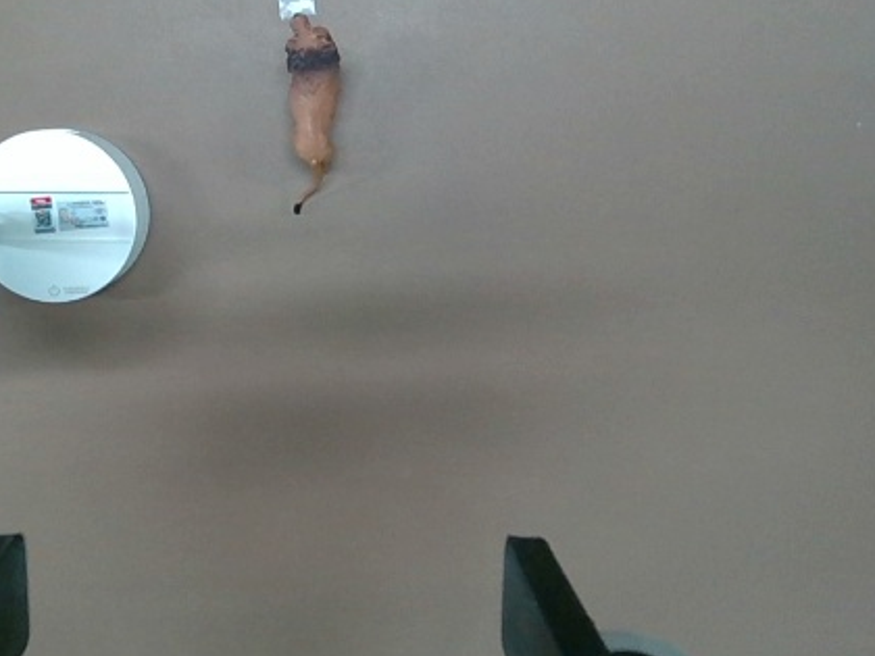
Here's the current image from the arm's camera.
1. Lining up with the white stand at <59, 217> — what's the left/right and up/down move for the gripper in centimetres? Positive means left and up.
16.7, 5.1
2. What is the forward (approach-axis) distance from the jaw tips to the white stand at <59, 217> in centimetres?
39.1
